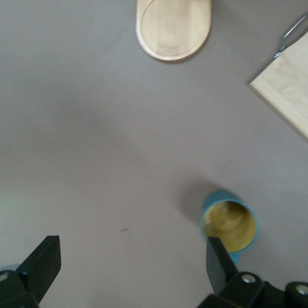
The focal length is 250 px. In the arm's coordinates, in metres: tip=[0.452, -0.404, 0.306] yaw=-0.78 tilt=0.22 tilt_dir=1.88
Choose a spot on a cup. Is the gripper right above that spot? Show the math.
Cup: pixel (230, 221)
Spot straight below the gripper: (175, 190)
Gap right in the image ≈ 0.097 m
Gap up in the image ≈ -0.056 m
Image right, in the arm's axes = (cos(yaw), sin(yaw)) = (cos(-0.78), sin(-0.78)) = (0.711, -0.703)
Image up, in the arm's axes = (-sin(yaw), cos(yaw)) = (0.703, 0.711)
Move = gap right × image right + gap up × image up = 0.097 × (0.711, -0.703) + (-0.056) × (0.703, 0.711) = (0.030, -0.108) m
Goal = tip + move = (0.452, -0.404) + (0.030, -0.108) = (0.482, -0.512) m
Length of the move = √(0.030² + (-0.108)²) = 0.112 m
Lined up (within 0.02 m)? 0.112 ≥ 0.02, so no
